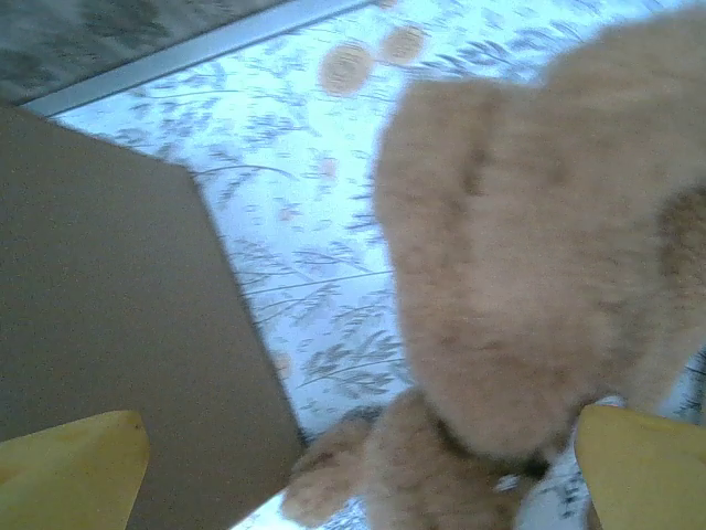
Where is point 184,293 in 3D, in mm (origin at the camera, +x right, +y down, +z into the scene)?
(-101, 17, 253)

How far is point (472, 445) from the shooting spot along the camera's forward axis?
14.6cm

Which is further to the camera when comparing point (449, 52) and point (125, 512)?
point (449, 52)

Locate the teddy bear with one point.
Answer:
(519, 254)

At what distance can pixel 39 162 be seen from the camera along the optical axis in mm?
212

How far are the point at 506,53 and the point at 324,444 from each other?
9.50 inches

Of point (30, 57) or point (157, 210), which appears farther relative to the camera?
point (30, 57)

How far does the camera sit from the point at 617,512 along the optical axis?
0.080m

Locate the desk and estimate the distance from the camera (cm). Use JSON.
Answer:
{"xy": [299, 221], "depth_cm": 28.8}

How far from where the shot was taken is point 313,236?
0.283 m

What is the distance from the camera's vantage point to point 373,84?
277 mm

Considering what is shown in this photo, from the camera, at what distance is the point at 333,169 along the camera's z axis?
0.282 m

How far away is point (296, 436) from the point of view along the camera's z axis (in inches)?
10.55

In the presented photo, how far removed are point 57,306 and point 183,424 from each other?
0.254 ft

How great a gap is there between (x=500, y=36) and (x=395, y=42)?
6.5cm

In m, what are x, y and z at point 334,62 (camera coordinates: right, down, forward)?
(-0.014, -0.136, 0.290)

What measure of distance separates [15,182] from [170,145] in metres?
0.154

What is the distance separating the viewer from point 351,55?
28.5 cm

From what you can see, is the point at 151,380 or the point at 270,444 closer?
the point at 151,380
